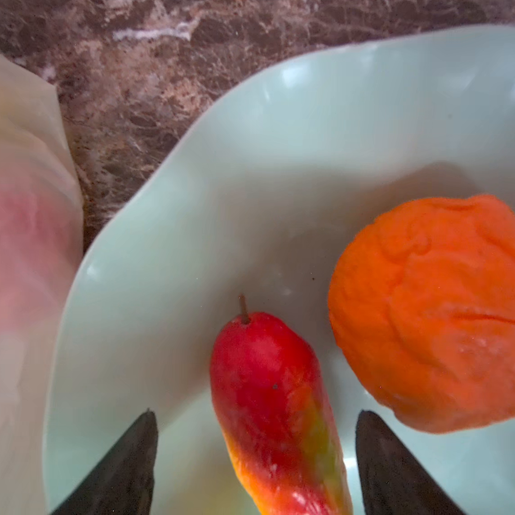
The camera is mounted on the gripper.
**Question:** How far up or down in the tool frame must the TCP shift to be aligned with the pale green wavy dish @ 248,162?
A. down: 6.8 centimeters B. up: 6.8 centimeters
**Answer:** B. up: 6.8 centimeters

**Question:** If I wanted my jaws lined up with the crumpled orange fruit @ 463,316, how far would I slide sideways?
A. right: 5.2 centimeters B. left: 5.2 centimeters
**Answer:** A. right: 5.2 centimeters

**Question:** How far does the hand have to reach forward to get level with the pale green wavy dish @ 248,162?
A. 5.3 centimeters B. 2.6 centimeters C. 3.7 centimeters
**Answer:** C. 3.7 centimeters

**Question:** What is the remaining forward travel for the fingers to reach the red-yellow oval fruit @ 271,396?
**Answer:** 0.6 centimeters

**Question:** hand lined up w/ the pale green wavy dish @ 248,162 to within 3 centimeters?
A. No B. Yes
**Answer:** A. No

